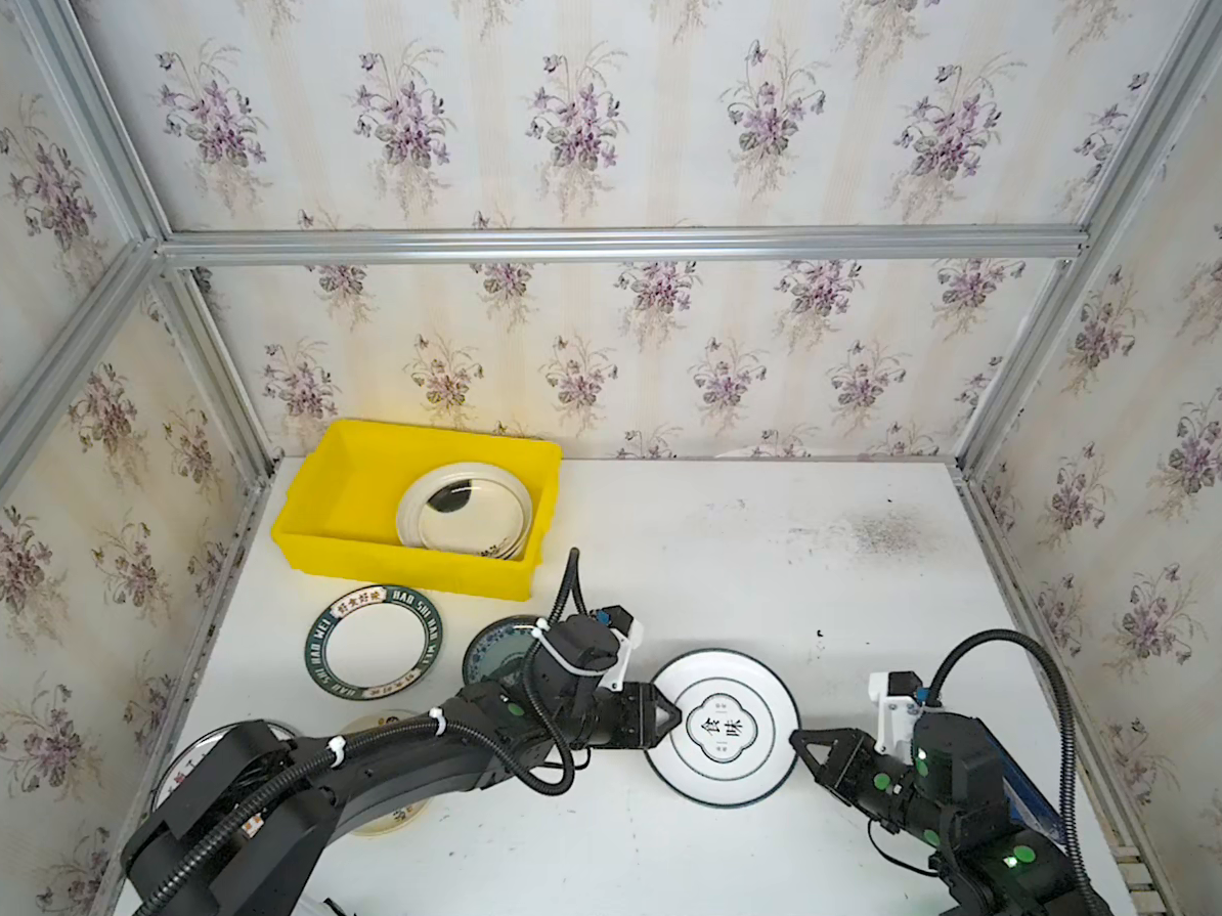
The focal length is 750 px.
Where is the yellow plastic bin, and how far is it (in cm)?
(441, 510), 111.4 cm
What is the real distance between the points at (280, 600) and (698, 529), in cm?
61.5
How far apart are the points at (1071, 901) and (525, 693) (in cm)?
45.3
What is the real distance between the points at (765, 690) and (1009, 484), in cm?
65.1
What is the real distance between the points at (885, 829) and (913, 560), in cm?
51.9
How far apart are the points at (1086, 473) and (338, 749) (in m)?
1.029
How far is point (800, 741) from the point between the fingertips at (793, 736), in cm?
1.4
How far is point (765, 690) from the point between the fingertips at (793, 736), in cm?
6.0
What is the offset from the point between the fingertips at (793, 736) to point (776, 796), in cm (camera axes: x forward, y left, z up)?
-3.8, 2.8, -5.3
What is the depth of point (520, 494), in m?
1.130
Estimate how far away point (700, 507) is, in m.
1.193
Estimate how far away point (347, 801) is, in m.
0.466
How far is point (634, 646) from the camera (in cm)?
80.0
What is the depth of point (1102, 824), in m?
0.888
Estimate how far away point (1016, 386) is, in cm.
115.7
